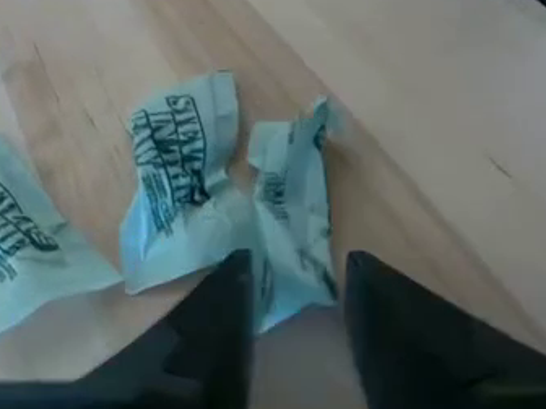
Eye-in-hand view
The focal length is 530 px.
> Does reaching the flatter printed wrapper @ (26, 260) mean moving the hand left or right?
Hmm, left.
